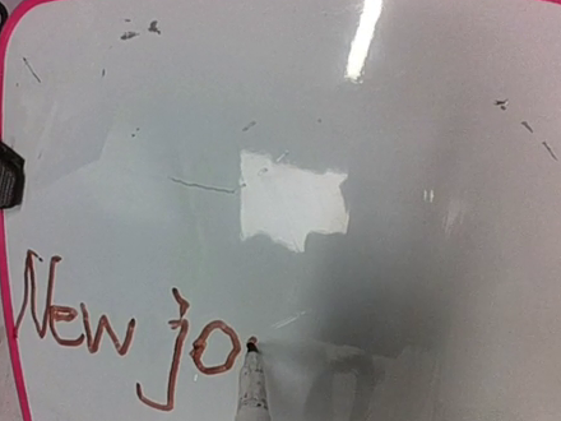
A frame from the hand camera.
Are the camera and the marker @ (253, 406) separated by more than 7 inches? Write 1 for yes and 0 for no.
0
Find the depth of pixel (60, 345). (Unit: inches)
Approx. 6.4 inches.
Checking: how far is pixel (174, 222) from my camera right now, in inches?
Approx. 5.7 inches.
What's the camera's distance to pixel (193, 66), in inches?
Approx. 5.3 inches.
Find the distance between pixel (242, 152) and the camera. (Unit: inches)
Approx. 5.3 inches.
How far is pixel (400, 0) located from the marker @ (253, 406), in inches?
Approx. 4.9 inches.
